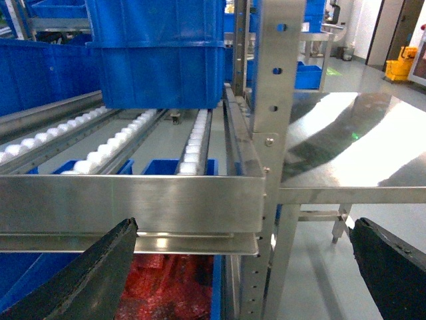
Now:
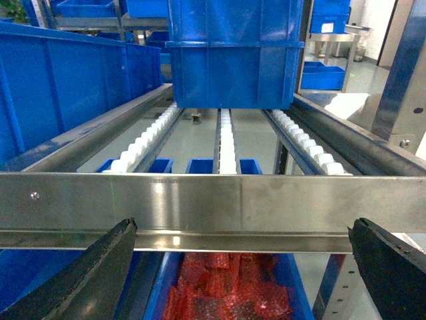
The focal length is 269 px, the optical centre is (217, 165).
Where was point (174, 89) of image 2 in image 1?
[101, 90]
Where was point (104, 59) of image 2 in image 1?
[14, 60]
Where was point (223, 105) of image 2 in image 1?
[150, 105]
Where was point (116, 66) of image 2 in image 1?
[40, 67]
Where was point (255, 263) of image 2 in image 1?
[191, 264]
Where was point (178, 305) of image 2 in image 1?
hidden
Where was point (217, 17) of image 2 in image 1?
[134, 17]
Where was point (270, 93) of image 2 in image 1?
[195, 93]
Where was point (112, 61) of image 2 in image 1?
[28, 62]
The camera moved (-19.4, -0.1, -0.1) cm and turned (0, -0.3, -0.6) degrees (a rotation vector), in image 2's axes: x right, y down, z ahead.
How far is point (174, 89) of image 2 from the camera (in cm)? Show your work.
In image 1: (101, 90)
Lens distortion: small
Without the rotation = (101, 90) rotated by (0, 0.3, 0.6) degrees = (103, 89)
Parallax in x = 103 - 174 = -71 px
Pixels from centre = 103 - 217 = -114 px
Depth = (focal length × move right - pixels from centre × move ahead) / parallax = (269 × (-19.4) - (-114) × (-0.1)) / (-71) = (-5218.6 - 11.4) / (-71) = -5230 / (-71) = 73.7 cm
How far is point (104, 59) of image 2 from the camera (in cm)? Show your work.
In image 1: (14, 60)
Lens distortion: small
Without the rotation = (14, 60) rotated by (0, 0.3, 0.6) degrees = (17, 58)
Parallax in x = 17 - 104 = -87 px
Pixels from centre = 17 - 217 = -200 px
Depth = (focal length × move right - pixels from centre × move ahead) / parallax = (269 × (-19.4) - (-200) × (-0.1)) / (-87) = (-5218.6 - 20) / (-87) = -5238.6 / (-87) = 60.2 cm
